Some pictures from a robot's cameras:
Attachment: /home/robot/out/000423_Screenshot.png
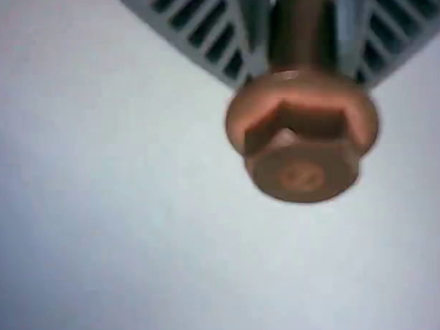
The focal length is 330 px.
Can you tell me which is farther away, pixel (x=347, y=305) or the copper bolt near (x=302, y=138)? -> pixel (x=347, y=305)
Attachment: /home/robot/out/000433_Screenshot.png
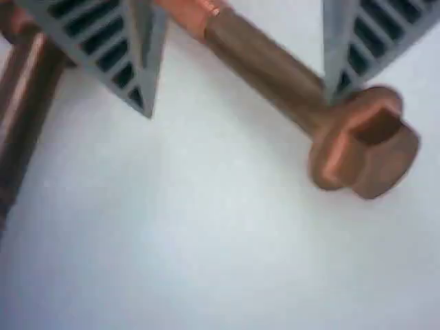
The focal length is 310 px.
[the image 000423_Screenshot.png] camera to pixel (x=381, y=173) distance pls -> 9.7 inches
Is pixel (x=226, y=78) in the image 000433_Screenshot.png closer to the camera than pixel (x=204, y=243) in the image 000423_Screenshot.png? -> yes
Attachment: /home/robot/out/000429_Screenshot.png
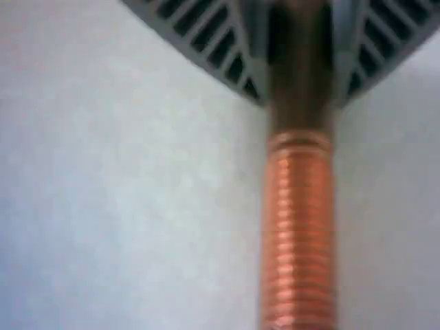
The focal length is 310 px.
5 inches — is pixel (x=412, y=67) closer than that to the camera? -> yes
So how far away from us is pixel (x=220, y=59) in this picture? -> 3.1 inches
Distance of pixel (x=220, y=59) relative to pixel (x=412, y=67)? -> 2.6 inches
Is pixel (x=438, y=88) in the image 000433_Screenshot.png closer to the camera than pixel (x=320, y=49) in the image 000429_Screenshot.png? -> no
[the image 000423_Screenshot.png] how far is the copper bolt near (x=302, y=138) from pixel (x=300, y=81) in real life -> 0.5 inches
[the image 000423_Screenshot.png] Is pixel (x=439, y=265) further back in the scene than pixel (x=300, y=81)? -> yes
